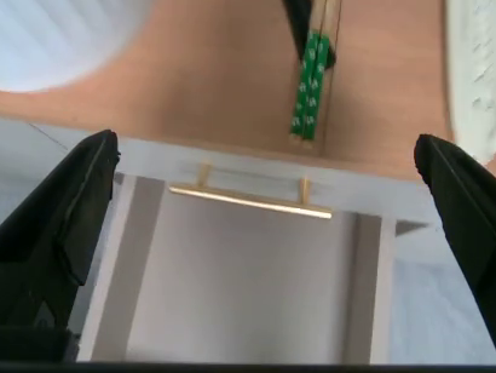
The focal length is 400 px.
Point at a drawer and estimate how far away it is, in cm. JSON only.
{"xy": [237, 283], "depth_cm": 60.1}
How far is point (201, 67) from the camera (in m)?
0.240
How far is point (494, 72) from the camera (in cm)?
21.8
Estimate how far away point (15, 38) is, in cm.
20.0
